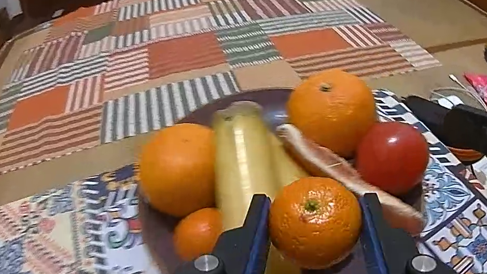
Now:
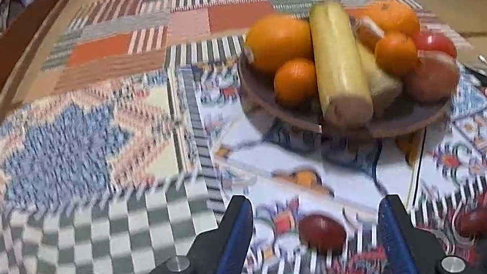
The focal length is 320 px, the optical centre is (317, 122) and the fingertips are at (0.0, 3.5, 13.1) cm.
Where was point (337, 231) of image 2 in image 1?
out of view
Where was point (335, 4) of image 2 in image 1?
[244, 115]
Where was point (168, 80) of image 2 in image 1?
[72, 205]
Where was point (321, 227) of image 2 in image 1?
out of view
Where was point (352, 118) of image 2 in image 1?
out of view
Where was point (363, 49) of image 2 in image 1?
[292, 168]
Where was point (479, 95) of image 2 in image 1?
[457, 184]
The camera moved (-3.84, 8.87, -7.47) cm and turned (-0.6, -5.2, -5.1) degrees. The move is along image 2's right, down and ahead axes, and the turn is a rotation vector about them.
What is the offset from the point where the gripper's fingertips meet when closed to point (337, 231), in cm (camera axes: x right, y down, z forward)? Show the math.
In image 1: out of view, so can't triangulate
Estimated depth ≈ 17.4 cm
Right of the camera ≈ 1.1 cm
Down from the camera ≈ 6.2 cm
Offset = (right, down, depth) − fingertips = (1.1, 6.2, 17.4) − (0.0, 3.5, 13.1) = (1.1, 2.7, 4.3) cm
Would the fingertips close on that exact spot? no
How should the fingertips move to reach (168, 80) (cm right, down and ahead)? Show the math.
In image 1: (72, 205)
Lens distortion: too large to triangulate
Estimated depth ≈ 28.8 cm
Right of the camera ≈ -14.7 cm
Down from the camera ≈ -4.1 cm
Offset = (right, down, depth) − fingertips = (-14.7, -4.1, 28.8) − (0.0, 3.5, 13.1) = (-14.7, -7.6, 15.7) cm
Would the fingertips close on that exact spot? no
